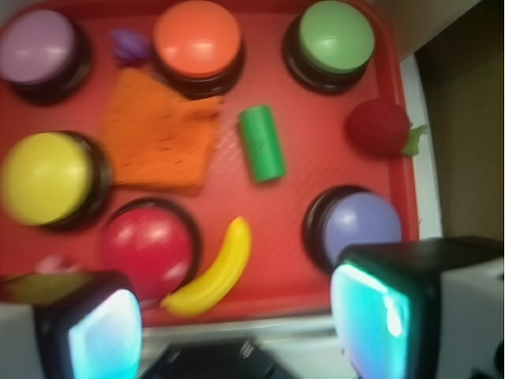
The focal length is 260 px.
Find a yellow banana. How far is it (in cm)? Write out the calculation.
Pixel: (193, 299)
Edge pixels: (178, 315), (250, 233)
Size in the image = √((250 - 178)² + (315 - 233)²) = 109 px
Real size ≈ 8.9 cm
Distance from the camera = focal length × real size / size in the image = 260 × 8.9 / 109 = 21.2 cm
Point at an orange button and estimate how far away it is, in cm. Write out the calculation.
Pixel: (197, 33)
Edge pixels: (154, 39), (241, 39)
Size in the image = 241 - 154 = 87 px
Real size ≈ 7.4 cm
Distance from the camera = focal length × real size / size in the image = 260 × 7.4 / 87 = 22.1 cm
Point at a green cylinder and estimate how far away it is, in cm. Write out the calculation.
Pixel: (260, 137)
Edge pixels: (252, 107), (270, 178)
Size in the image = √((270 - 252)² + (178 - 107)²) = 73 px
Real size ≈ 6.3 cm
Distance from the camera = focal length × real size / size in the image = 260 × 6.3 / 73 = 22.4 cm
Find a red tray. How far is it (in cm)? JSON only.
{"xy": [281, 283], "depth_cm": 23.7}
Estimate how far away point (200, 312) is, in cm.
21.1
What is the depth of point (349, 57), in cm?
22.4
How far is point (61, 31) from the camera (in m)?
0.206
